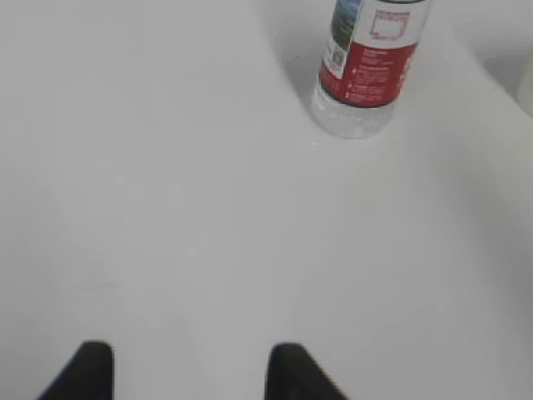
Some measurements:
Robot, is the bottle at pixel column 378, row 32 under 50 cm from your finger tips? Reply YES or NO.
YES
